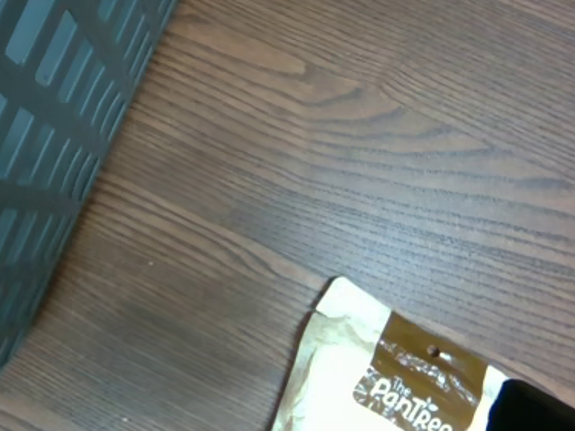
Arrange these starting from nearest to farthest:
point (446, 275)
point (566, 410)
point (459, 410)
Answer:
point (566, 410) < point (459, 410) < point (446, 275)

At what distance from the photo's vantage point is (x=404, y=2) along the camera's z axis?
350mm

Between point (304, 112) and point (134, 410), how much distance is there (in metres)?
0.23

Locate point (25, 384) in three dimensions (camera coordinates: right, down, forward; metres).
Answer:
(-0.177, 0.114, 0.312)

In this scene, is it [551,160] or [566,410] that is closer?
[566,410]

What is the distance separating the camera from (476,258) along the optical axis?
34.0 cm

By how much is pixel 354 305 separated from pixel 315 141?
110mm

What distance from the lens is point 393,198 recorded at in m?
0.34

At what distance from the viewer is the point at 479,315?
337 mm

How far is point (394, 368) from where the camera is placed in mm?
313

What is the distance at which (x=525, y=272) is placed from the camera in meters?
0.34

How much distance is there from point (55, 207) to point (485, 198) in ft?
0.88

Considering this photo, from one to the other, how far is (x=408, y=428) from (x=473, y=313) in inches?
3.35

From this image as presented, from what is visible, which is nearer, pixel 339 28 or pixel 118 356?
pixel 118 356

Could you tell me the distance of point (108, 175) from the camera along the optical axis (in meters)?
0.33

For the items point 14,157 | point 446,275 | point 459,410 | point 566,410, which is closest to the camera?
point 566,410

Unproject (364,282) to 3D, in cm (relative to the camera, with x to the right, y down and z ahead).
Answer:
(4.9, 4.4, 33.3)

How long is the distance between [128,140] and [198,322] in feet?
0.43

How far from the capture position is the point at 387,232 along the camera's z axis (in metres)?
0.34

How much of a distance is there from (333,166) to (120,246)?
0.498 ft

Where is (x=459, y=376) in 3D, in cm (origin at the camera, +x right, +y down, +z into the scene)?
(10.6, 10.0, 32.1)

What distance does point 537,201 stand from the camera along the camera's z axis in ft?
1.13

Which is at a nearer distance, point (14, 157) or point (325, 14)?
point (14, 157)
